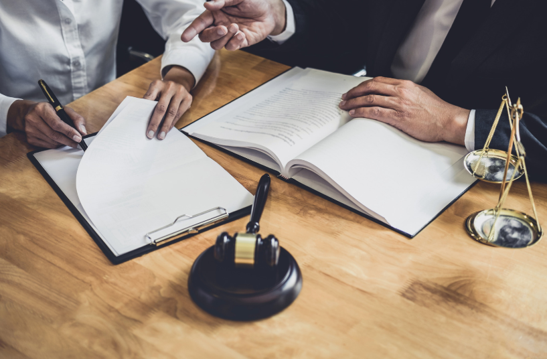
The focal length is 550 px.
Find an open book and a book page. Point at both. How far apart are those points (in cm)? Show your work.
Open book: pixel (339, 150), depth ≈ 77.8 cm
Book page: pixel (389, 172), depth ≈ 77.4 cm
Difference in the image plane ≈ 7.6 cm
Depth difference = 77.8 − 77.4 = 0.4 cm
Total distance = √(difference in the image plane² + depth difference²) = √(7.6² + 0.4²) = 7.6 cm
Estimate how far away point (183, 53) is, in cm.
106.3
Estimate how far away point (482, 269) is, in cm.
66.7
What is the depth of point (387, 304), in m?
0.631
